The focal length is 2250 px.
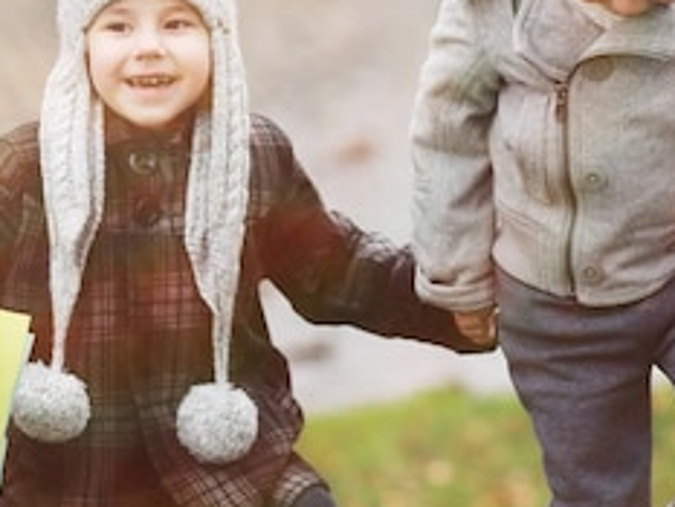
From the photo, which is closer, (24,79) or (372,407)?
(372,407)

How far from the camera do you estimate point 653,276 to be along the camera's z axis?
3.42 metres

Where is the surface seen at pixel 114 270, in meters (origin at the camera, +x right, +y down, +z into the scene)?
(-0.35, 0.03, 3.49)

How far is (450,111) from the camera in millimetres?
3447

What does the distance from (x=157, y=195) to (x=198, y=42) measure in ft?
0.82

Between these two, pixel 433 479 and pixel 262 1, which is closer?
pixel 433 479

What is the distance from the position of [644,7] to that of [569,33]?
12 centimetres

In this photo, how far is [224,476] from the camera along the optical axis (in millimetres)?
3480

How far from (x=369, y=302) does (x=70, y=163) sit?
1.81 feet

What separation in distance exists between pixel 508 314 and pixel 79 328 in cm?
67

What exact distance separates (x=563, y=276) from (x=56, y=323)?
2.55 feet

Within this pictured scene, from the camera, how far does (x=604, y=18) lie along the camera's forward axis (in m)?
3.31

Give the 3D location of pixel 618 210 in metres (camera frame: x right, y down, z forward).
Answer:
(0.42, -0.07, 3.38)

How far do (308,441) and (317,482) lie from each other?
343 centimetres

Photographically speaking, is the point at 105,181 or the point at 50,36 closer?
the point at 105,181

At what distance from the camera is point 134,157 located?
11.5 ft

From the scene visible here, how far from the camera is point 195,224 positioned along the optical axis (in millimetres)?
3467

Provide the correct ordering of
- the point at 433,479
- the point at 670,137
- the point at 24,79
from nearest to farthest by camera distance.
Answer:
1. the point at 670,137
2. the point at 433,479
3. the point at 24,79

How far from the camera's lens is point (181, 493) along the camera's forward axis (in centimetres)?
348

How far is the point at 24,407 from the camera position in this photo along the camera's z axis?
341cm

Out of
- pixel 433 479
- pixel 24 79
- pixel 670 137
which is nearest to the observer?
pixel 670 137

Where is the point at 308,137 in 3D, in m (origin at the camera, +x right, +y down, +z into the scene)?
(-0.14, -0.54, 10.50)

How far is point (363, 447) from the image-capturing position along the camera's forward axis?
270 inches
